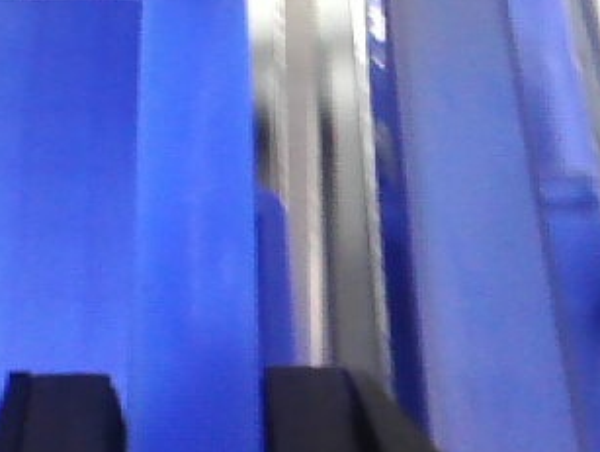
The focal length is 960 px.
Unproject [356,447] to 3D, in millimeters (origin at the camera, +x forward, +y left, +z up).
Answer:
(105, -6, -23)

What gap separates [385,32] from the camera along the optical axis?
1.038ft

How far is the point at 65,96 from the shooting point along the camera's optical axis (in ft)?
1.027

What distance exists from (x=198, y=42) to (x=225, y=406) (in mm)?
68

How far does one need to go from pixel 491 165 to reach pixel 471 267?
3.4 centimetres

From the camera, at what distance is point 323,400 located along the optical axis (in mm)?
110

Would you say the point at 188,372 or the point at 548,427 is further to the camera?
the point at 548,427

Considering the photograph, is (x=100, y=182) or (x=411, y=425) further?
(x=100, y=182)

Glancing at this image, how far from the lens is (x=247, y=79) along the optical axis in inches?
6.04

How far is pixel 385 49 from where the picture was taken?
1.034 ft

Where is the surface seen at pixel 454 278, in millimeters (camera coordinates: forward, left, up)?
(274, -42, -14)

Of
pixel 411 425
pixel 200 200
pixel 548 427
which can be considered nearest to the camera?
pixel 411 425

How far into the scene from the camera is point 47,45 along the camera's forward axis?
0.320 metres

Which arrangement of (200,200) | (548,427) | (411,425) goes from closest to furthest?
(411,425) < (200,200) < (548,427)

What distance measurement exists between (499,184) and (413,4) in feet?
0.229

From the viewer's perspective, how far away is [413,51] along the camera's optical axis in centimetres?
30.9

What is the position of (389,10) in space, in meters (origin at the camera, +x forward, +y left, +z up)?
(0.318, -0.029, 0.070)

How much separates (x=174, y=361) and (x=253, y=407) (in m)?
0.012

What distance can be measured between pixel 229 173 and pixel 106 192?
0.574 feet

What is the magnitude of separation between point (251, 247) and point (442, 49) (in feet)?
0.640

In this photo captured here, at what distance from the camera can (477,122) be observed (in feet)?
0.977

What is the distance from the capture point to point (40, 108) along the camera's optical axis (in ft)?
1.015
